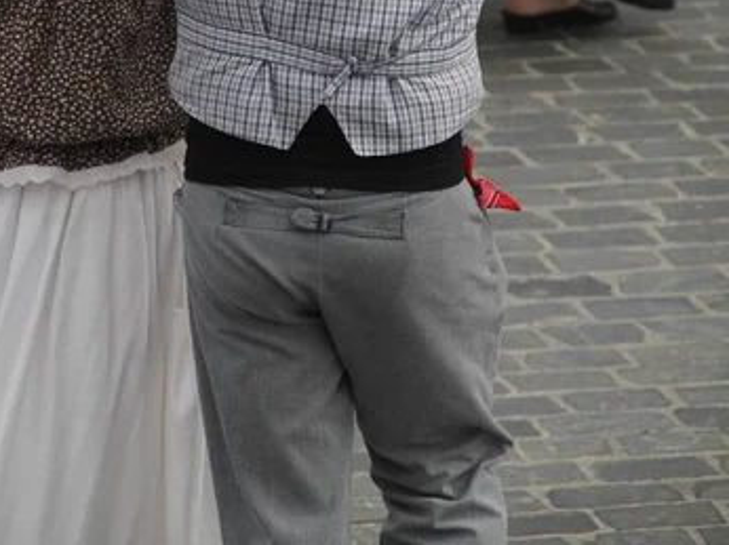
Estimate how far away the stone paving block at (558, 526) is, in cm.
869.5
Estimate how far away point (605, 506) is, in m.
8.906
